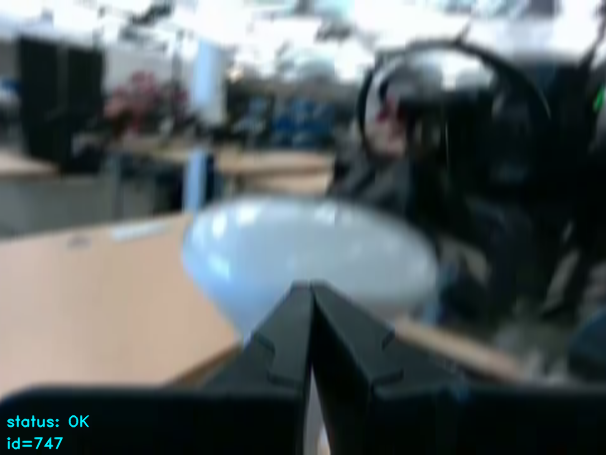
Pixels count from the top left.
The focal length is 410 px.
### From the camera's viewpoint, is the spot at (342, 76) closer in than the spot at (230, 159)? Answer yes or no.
no

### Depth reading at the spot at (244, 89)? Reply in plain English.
From the look of it, the spot at (244, 89) is 4.83 m from the camera.

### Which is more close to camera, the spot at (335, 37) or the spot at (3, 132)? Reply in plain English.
Comparing the spot at (335, 37) and the spot at (3, 132), the smaller distance from the camera belongs to the spot at (3, 132).

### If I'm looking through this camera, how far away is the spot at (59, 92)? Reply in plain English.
The distance between the lens and the spot at (59, 92) is 3.27 m.

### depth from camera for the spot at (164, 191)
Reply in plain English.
From the look of it, the spot at (164, 191) is 3.37 m from the camera.

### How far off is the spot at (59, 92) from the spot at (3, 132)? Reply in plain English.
A straight line from the spot at (3, 132) to the spot at (59, 92) would be 0.82 m long.

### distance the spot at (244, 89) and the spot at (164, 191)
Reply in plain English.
A straight line from the spot at (244, 89) to the spot at (164, 191) would be 2.04 m long.

